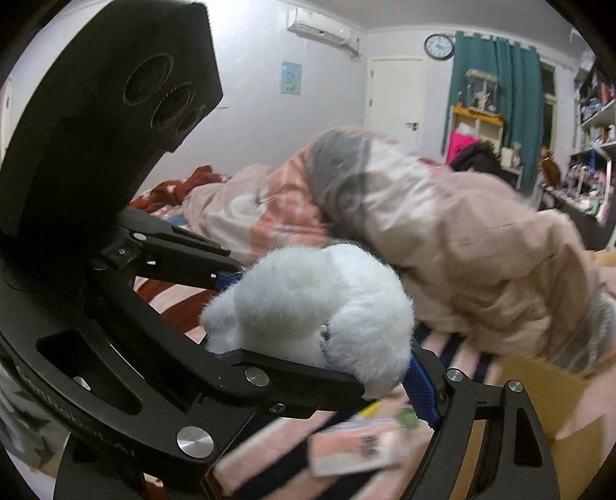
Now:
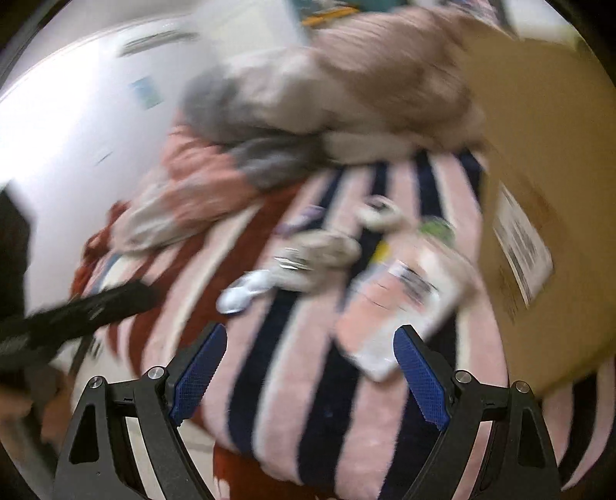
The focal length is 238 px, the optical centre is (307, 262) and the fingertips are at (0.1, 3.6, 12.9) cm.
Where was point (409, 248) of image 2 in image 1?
[382, 426]
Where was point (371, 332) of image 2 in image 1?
[328, 453]
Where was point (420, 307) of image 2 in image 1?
[361, 458]
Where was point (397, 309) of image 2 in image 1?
[350, 451]
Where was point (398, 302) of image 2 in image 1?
[353, 448]
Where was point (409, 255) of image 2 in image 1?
[379, 430]
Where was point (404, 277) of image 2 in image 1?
[363, 441]
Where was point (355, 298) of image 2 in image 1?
[333, 432]
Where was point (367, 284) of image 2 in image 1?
[344, 430]
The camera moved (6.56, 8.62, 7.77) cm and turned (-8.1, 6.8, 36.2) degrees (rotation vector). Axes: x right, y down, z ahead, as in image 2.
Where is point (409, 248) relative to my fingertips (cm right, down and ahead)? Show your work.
In image 1: (382, 426)
Lens distortion: too large to triangulate
Depth by eye: about 16.2 cm
Right of the camera: about 7.5 cm
Down from the camera: about -1.0 cm
From the fingertips = (right, down, depth) - fingertips = (7.5, -1.0, 16.2) - (0.1, 3.6, 12.9) = (7.4, -4.6, 3.3) cm
Between the fingers? no
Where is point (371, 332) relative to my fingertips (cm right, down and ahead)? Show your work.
In image 1: (328, 453)
Lens distortion: too large to triangulate
Depth by eye: about 15.3 cm
Right of the camera: about 4.4 cm
Down from the camera: about 4.8 cm
From the fingertips = (right, down, depth) - fingertips = (4.4, 4.8, 15.3) - (0.1, 3.6, 12.9) = (4.3, 1.2, 2.4) cm
Between the fingers? no
